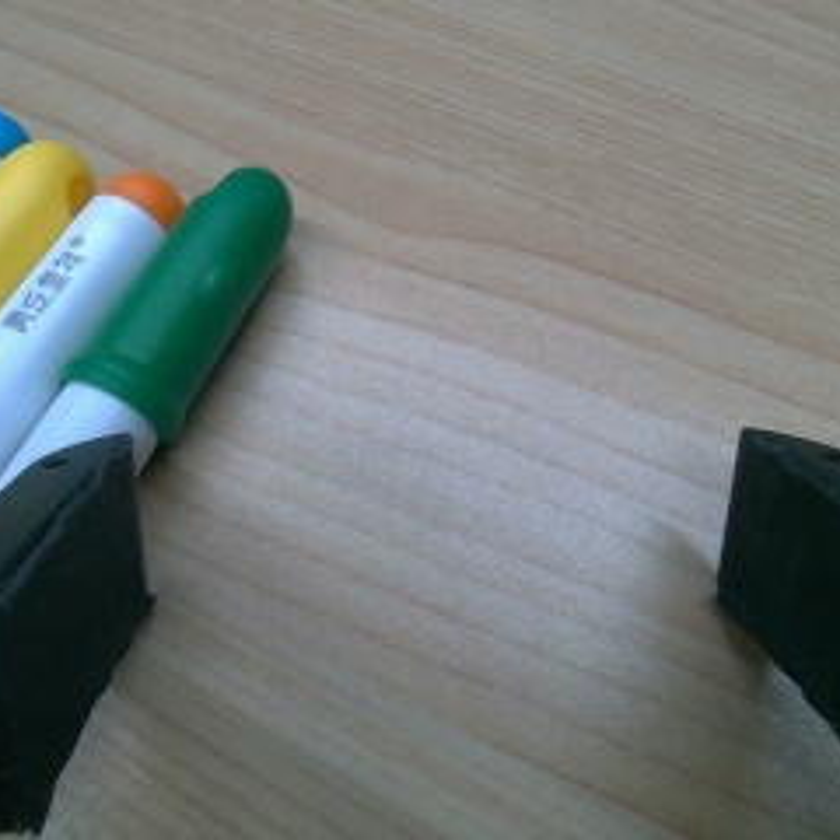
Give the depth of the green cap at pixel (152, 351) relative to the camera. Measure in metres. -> About 0.092 m.
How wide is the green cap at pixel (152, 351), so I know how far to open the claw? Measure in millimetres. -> About 15 mm.
